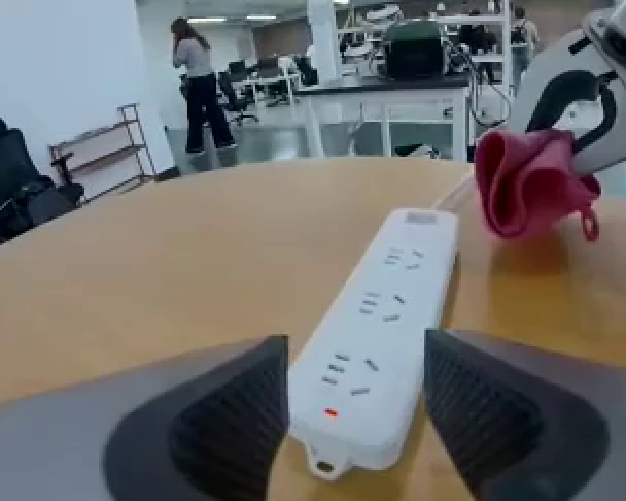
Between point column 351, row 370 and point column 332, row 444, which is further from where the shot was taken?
Point column 351, row 370

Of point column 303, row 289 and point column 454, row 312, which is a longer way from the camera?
Point column 303, row 289

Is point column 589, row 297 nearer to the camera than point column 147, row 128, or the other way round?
Point column 589, row 297

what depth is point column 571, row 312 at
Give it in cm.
16.0 cm

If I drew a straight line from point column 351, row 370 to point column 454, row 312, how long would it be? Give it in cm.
8.6 cm

